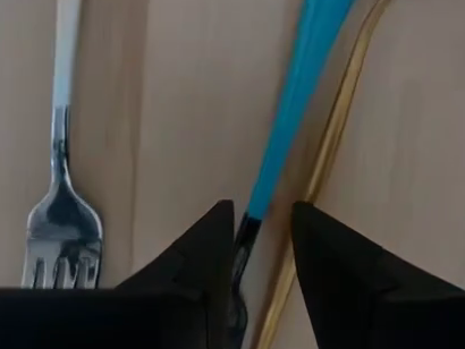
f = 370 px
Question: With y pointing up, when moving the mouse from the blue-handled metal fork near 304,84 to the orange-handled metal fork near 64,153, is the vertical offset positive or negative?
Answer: negative

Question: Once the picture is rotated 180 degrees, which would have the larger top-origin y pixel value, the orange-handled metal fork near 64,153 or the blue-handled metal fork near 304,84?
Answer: the blue-handled metal fork

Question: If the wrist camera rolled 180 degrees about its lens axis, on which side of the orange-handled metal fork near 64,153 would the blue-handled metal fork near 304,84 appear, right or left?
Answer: left

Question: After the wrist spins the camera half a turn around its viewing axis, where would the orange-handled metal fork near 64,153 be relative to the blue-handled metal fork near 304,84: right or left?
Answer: right

